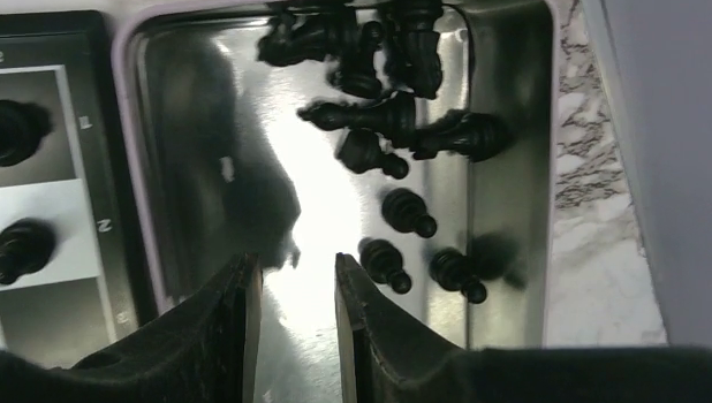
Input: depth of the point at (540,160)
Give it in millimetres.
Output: About 153 millimetres
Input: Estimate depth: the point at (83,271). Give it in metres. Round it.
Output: About 0.15 metres
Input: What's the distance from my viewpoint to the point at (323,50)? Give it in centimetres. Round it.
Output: About 16 centimetres
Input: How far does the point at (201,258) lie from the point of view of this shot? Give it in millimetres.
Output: About 174 millimetres
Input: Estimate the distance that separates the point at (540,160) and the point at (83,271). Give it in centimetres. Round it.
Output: About 14 centimetres
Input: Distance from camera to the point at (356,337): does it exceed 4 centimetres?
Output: Yep
